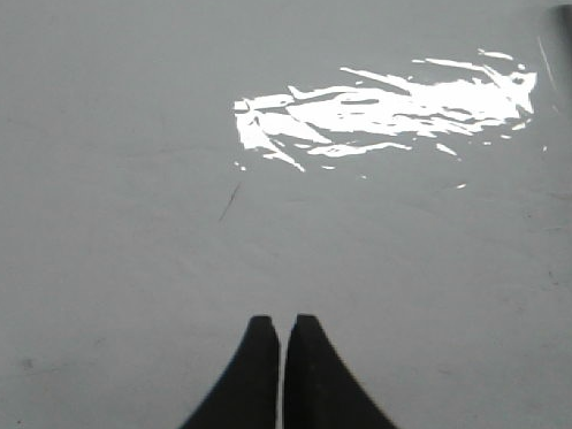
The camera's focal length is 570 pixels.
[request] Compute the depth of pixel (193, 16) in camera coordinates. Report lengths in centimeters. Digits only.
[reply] 22.1
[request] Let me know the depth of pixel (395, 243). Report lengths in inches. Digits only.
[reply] 7.7
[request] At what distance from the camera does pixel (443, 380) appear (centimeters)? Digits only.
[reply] 18.3
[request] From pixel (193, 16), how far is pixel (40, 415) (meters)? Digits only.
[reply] 0.150
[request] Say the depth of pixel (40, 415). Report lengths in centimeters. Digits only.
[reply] 17.0
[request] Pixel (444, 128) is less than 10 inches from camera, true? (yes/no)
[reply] yes
